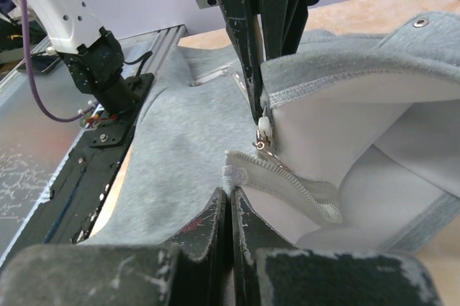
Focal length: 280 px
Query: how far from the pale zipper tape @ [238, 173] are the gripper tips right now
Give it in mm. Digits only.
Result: 12
